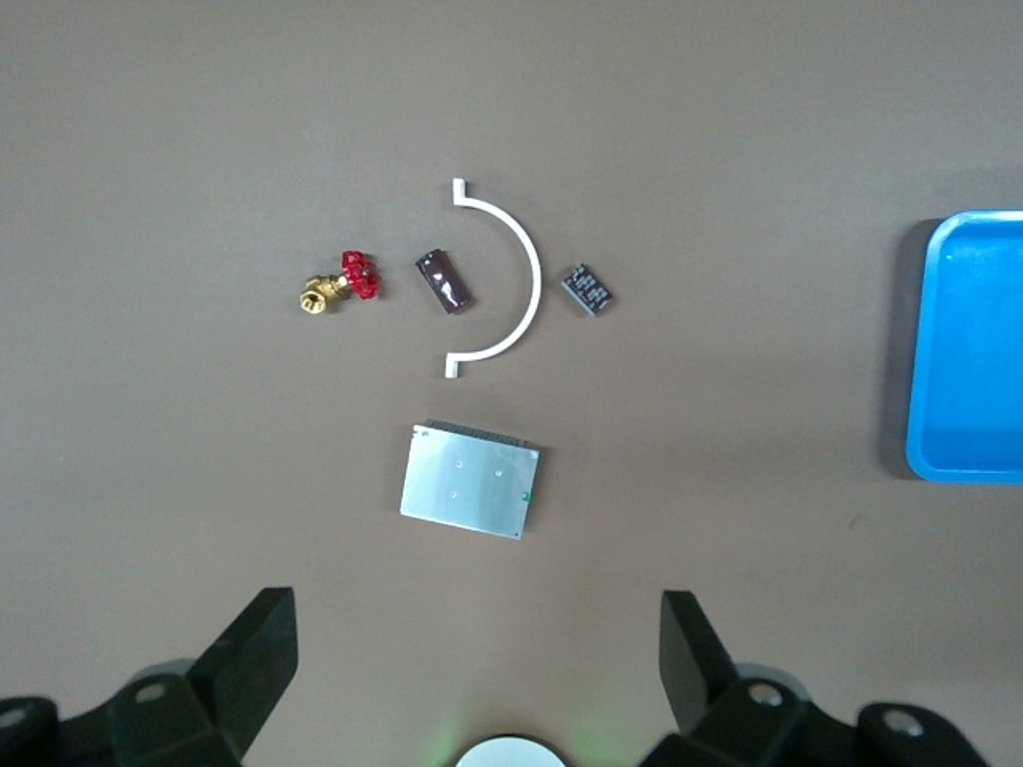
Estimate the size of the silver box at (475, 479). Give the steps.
Real size ≈ 13.0 cm
Edges: (408, 465), (532, 492)
Size in the image = √((532 − 408)² + (492 − 465)²) = 127 px
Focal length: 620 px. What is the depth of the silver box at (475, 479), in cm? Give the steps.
Depth = focal length × real size ÷ size in the image = 620 × 13.0 ÷ 127 = 63.5 cm
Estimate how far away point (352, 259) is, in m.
0.604
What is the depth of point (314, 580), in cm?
70.6
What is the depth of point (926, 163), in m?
0.596
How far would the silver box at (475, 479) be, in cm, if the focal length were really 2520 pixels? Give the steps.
Depth = focal length × real size ÷ size in the image = 2520 × 13.0 ÷ 127 = 258.0 cm
